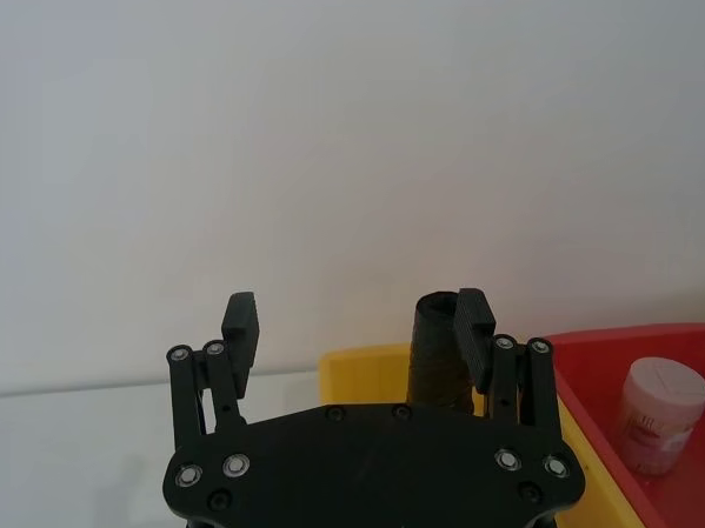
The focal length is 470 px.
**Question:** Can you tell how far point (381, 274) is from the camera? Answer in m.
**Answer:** Roughly 0.417 m.

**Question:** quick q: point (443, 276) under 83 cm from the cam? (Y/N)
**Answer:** Y.

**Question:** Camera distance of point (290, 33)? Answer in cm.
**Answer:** Roughly 32.6 cm.

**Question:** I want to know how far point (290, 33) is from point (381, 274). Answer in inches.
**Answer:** Roughly 8.2 in.

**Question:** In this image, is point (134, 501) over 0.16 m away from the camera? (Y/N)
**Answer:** Y.

